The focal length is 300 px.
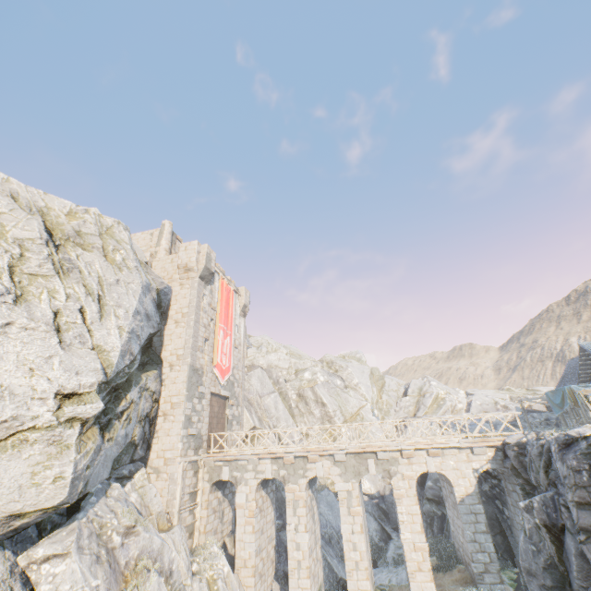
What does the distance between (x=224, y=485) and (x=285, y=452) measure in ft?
19.0

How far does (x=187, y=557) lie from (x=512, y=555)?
57.2 ft

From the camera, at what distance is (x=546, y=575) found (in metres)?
10.9

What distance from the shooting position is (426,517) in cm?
2456

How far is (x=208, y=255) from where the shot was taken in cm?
2297

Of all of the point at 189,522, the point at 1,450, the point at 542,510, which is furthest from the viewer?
the point at 189,522

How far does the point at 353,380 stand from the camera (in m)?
38.6

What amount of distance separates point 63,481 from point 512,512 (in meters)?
20.9

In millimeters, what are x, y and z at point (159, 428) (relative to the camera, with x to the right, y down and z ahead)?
(-8174, 8008, 17734)

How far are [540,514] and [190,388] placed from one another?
17882 mm

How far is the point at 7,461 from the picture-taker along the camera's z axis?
891cm

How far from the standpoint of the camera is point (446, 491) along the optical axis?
17.2 metres

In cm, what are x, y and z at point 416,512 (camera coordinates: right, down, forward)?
(625, 1119, 1520)

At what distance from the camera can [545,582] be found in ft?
35.7

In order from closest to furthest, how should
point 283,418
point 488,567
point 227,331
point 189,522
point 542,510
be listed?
point 542,510 → point 488,567 → point 189,522 → point 227,331 → point 283,418

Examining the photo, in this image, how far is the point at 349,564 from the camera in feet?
49.2

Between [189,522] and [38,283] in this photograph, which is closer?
[38,283]

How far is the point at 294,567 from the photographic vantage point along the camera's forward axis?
1546 centimetres

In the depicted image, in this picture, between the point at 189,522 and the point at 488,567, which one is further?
the point at 189,522

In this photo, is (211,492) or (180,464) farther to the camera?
(211,492)

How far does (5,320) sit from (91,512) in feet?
24.9

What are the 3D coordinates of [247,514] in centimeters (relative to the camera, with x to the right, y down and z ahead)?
(-273, 1258, 1695)

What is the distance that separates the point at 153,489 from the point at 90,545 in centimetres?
524
